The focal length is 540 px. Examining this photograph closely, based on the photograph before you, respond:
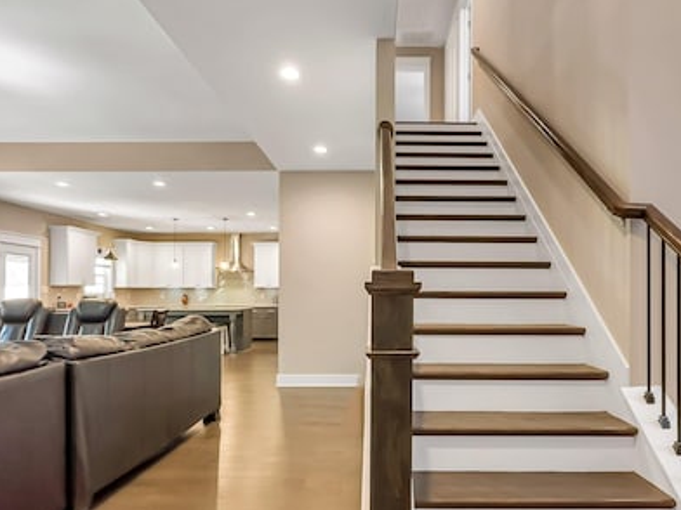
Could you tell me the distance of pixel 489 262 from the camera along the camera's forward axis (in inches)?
119

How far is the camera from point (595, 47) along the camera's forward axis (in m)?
2.53

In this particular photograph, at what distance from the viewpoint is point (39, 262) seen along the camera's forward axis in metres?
9.75

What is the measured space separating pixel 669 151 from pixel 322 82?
2.48 m

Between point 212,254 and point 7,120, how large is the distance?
6882 millimetres

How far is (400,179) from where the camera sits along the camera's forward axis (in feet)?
13.4

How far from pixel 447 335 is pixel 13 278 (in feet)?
28.4

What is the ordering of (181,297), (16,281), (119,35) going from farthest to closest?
(181,297) > (16,281) > (119,35)

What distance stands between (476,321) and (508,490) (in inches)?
40.7

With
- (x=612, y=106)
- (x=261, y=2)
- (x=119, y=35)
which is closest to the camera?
(x=612, y=106)

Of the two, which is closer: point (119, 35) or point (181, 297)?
point (119, 35)

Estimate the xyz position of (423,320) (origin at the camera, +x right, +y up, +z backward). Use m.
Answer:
(0.44, -0.35, -2.79)

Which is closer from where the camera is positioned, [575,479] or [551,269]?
[575,479]

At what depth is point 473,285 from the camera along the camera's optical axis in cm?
297

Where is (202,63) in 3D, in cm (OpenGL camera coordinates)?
(-88, 123, -371)

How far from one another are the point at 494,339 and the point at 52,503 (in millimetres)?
2154

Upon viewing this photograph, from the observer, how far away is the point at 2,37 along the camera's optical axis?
3949 mm

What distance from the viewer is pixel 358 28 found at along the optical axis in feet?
10.5

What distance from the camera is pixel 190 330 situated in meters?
4.46

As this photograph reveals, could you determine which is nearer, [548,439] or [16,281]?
[548,439]

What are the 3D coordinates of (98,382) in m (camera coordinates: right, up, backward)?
(-1.24, -0.67, -2.86)

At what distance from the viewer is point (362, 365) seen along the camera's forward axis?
20.4 ft

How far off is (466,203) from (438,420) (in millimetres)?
1985
